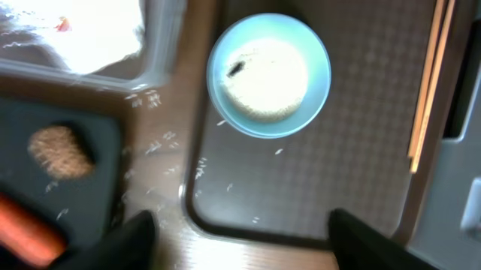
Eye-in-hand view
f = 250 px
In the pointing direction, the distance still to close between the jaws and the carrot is 113 mm.
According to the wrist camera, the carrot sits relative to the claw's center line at 146 mm down.
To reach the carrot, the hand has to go left.
